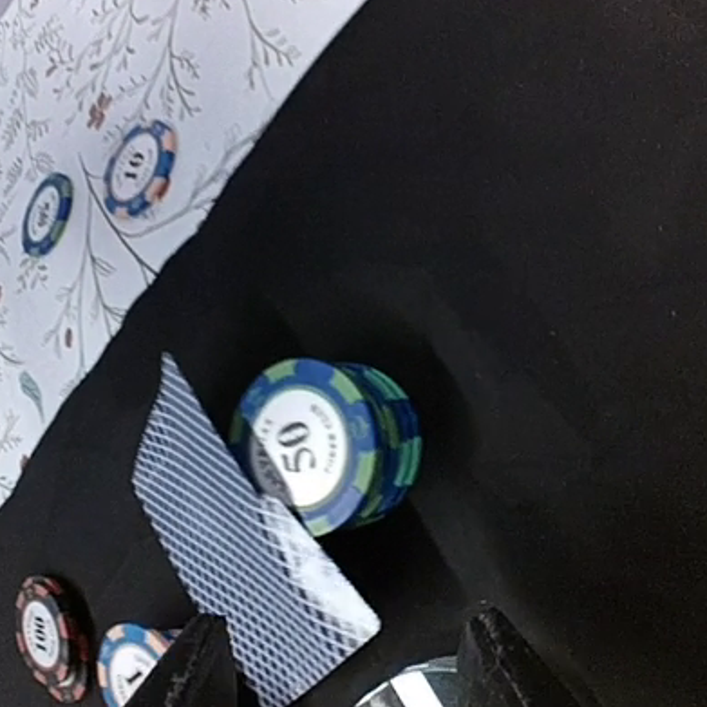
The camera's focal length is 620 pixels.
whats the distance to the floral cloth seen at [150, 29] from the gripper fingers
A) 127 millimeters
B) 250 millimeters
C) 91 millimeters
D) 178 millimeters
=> B)
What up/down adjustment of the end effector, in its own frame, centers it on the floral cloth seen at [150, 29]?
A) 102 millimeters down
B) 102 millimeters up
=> B)
